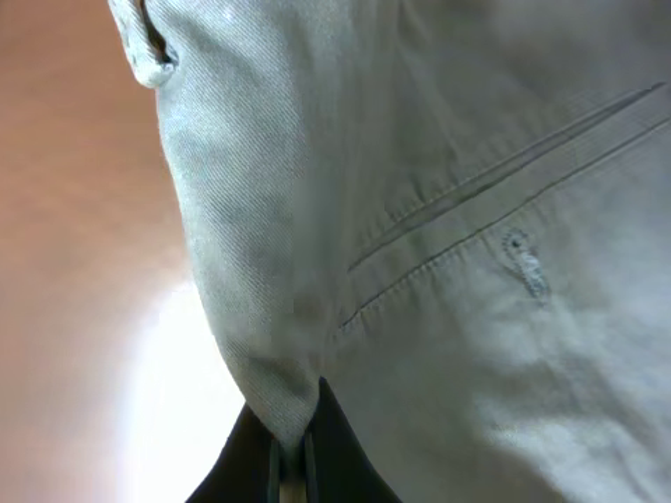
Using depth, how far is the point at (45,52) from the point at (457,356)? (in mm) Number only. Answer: 214
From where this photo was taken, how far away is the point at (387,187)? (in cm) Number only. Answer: 16.8
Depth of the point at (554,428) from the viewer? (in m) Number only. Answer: 0.182
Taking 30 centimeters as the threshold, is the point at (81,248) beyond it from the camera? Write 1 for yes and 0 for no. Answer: 0
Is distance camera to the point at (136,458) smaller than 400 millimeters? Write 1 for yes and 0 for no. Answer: 1
